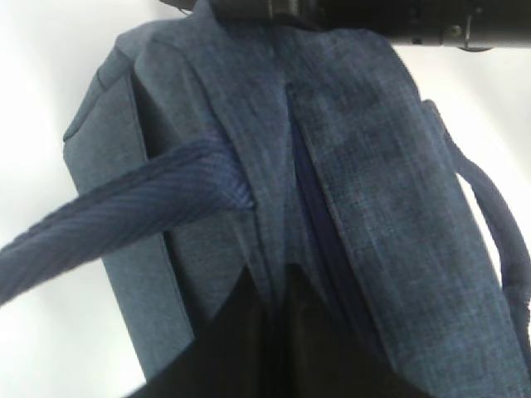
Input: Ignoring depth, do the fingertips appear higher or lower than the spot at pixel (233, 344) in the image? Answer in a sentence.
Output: In the image, the fingertips appear higher than the spot at pixel (233, 344).
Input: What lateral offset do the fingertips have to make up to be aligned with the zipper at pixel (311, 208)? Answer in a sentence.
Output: It's 0.9 cm to the right.
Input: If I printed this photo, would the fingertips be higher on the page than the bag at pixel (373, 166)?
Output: No.
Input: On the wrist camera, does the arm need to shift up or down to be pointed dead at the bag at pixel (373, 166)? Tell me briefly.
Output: Up, in the camera frame.
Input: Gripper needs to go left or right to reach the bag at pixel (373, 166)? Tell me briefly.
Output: right
